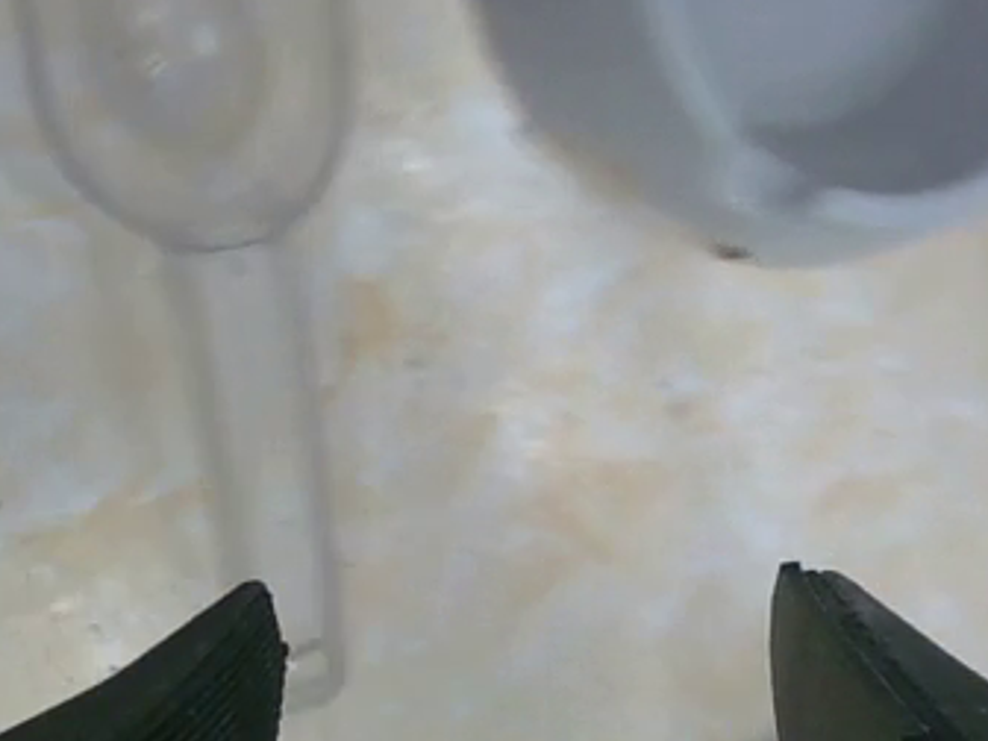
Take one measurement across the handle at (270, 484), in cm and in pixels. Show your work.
Real span ≈ 11.3 cm
Opposite edges: (230, 252), (309, 707)
Span in the image = √((309 − 230)² + (707 − 252)²) = 462 px
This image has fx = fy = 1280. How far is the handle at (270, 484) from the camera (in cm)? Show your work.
Distance = focal length × real span / span in the image = 1280 × 11.3 / 462 = 31.3 cm
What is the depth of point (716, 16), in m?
0.31
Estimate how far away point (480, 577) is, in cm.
32.6
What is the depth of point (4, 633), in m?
0.28
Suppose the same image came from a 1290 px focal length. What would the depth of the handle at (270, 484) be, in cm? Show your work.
Distance = focal length × real span / span in the image = 1290 × 11.3 / 462 = 31.6 cm
